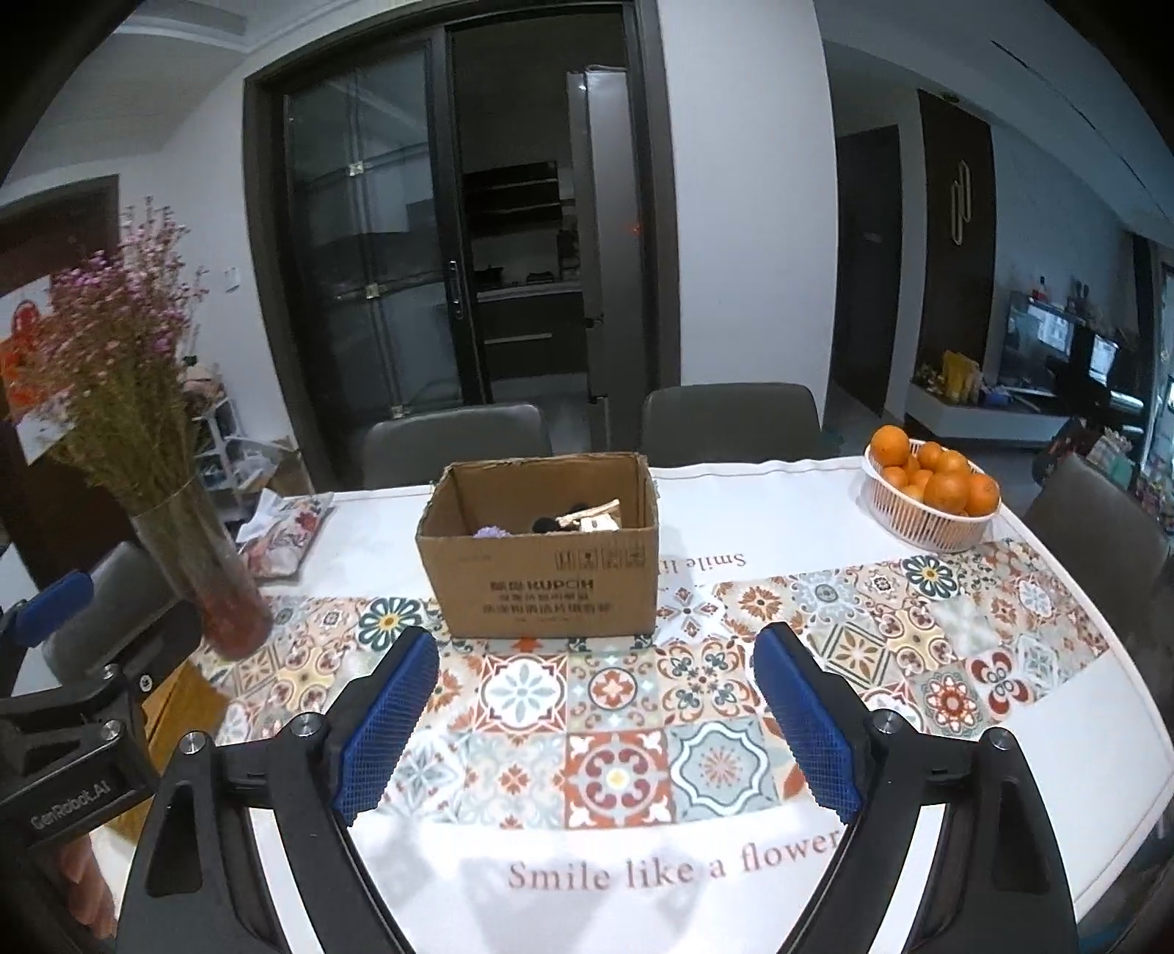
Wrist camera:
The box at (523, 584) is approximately 23.2 cm in width.
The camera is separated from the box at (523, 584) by 44.3 cm.
